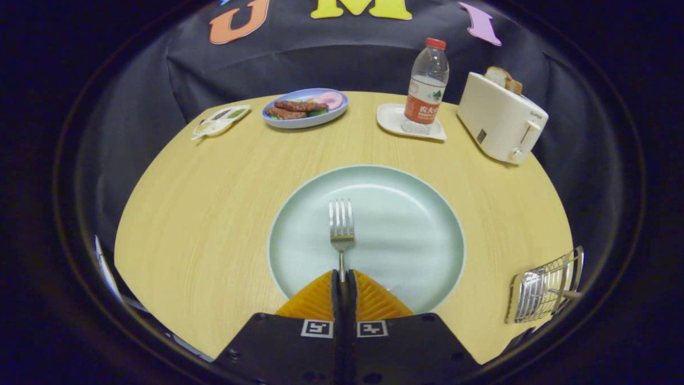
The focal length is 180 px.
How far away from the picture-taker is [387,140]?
0.322 metres

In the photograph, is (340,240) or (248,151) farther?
(248,151)

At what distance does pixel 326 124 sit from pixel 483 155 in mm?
347

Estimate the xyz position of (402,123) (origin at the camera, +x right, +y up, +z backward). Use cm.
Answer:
(12.4, 16.6, -34.1)

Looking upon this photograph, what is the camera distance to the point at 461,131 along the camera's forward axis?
346 mm

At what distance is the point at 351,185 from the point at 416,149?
6.21 inches

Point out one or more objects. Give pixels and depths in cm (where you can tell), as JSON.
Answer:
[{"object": "water bottle", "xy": [427, 87]}, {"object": "pale green plate", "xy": [410, 223], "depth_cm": 20.3}, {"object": "round wooden table", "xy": [206, 212], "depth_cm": 22.0}, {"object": "wire cutlery holder", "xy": [546, 286]}, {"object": "small white dish", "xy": [220, 121], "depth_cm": 38.7}, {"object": "metal fork", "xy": [342, 226], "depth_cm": 20.0}]

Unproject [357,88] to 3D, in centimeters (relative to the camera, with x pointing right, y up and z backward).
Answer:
(5.2, 42.6, -55.2)

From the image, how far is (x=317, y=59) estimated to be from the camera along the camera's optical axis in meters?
0.453

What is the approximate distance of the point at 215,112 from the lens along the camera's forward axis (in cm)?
47.8

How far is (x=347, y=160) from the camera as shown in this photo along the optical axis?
287 millimetres

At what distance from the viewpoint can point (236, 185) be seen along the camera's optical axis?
255 millimetres

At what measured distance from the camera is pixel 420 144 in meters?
0.312

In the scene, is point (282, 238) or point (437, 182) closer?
point (282, 238)

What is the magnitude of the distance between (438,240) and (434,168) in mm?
145

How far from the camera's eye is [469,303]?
0.428 ft

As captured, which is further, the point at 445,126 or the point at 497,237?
the point at 445,126

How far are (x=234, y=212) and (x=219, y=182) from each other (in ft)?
0.276
